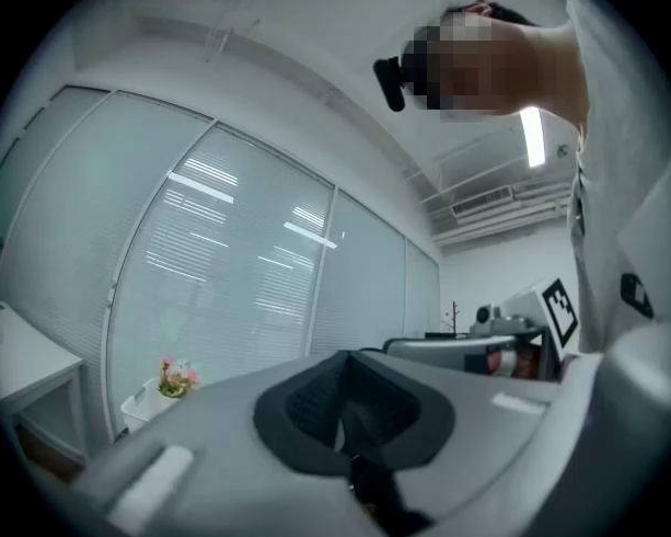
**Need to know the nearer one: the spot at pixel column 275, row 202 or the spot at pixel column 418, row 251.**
the spot at pixel column 275, row 202

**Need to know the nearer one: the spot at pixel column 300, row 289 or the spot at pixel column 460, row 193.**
the spot at pixel column 300, row 289

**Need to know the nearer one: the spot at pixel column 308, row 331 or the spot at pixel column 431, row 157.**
the spot at pixel column 308, row 331

